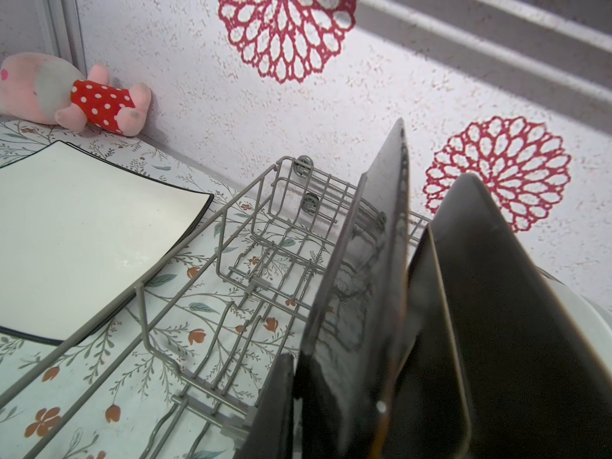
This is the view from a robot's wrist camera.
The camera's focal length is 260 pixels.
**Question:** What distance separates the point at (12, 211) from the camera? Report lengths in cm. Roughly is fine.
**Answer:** That's 25 cm.

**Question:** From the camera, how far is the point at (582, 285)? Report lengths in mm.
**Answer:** It's about 373 mm away.

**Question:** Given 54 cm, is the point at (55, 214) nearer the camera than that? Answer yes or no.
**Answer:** yes

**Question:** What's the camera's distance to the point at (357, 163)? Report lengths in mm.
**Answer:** 406 mm or so.

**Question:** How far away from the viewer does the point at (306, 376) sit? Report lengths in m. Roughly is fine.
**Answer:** The point at (306, 376) sits about 0.08 m away.

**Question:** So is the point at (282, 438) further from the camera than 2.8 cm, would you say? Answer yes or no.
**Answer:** yes

